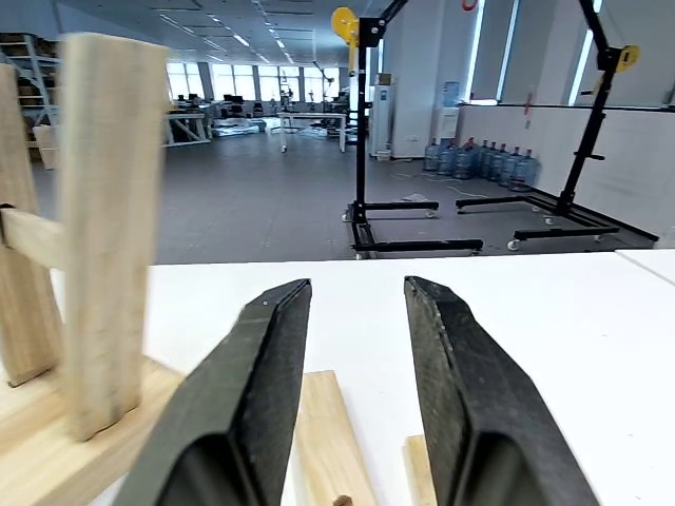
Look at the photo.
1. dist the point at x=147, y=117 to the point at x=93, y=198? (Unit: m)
0.043 meters
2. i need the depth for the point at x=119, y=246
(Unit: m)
0.156 meters
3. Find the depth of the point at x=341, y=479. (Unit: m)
0.189 meters
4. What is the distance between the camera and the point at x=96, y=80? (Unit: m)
0.124 meters
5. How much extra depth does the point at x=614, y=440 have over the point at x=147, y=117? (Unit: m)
0.094 meters
